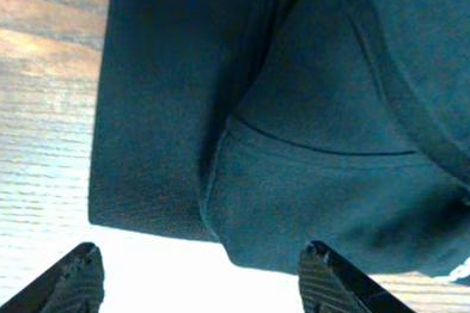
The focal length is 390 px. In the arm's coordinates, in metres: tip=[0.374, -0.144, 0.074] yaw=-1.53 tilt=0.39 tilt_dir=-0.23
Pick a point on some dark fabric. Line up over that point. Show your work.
Dark fabric: pixel (395, 146)
Spot straight below the gripper: (183, 187)
Gap right in the picture ~ 0.095 m
Gap up in the picture ~ 0.018 m
Picture right, in the arm's axes = (cos(yaw), sin(yaw)) = (cos(-1.53), sin(-1.53)) = (0.041, -0.999)
Picture up, in the arm's axes = (-sin(yaw), cos(yaw)) = (0.999, 0.041)
Move = gap right * picture right + gap up * picture up = 0.095 * (0.041, -0.999) + 0.018 * (0.999, 0.041) = (0.022, -0.094) m
Goal = tip + move = (0.374, -0.144) + (0.022, -0.094) = (0.396, -0.238) m
Length of the move = sqrt(0.022**2 + (-0.094)**2) = 0.097 m
Lined up before moving (within 0.02 m)? 0.097 >= 0.02, so no
